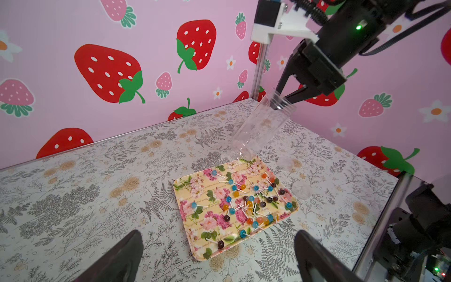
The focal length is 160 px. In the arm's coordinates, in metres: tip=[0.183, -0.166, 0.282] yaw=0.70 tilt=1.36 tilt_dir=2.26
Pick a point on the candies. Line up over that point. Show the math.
Candies: pixel (253, 202)
Spot straight below the gripper: below the image
Gap right in the image ~ 0.104 m
Gap up in the image ~ 0.191 m
Image right, in the arm's axes = (cos(yaw), sin(yaw)) = (cos(0.70), sin(0.70)) = (0.765, 0.644)
Image up, in the arm's axes = (-sin(yaw), cos(yaw)) = (-0.644, 0.765)
Move = gap right * image right + gap up * image up = 0.104 * (0.765, 0.644) + 0.191 * (-0.644, 0.765) = (-0.043, 0.213) m
Goal = tip + move = (0.183, -0.166) + (-0.043, 0.213) = (0.140, 0.047) m
Length of the move = sqrt((-0.043)**2 + 0.213**2) = 0.217 m
Lined up already (within 0.02 m)? 0.217 >= 0.02, so no
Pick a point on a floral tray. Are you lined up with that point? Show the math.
Floral tray: pixel (195, 187)
Spot straight below the gripper: below the image
Gap right in the image ~ -0.051 m
Gap up in the image ~ 0.231 m
Image right, in the arm's axes = (cos(yaw), sin(yaw)) = (cos(0.70), sin(0.70)) = (0.765, 0.644)
Image up, in the arm's axes = (-sin(yaw), cos(yaw)) = (-0.644, 0.765)
Move = gap right * image right + gap up * image up = -0.051 * (0.765, 0.644) + 0.231 * (-0.644, 0.765) = (-0.188, 0.144) m
Goal = tip + move = (0.183, -0.166) + (-0.188, 0.144) = (-0.005, -0.022) m
Length of the move = sqrt((-0.188)**2 + 0.144**2) = 0.237 m
Lined up (within 0.02 m)? 0.237 >= 0.02, so no
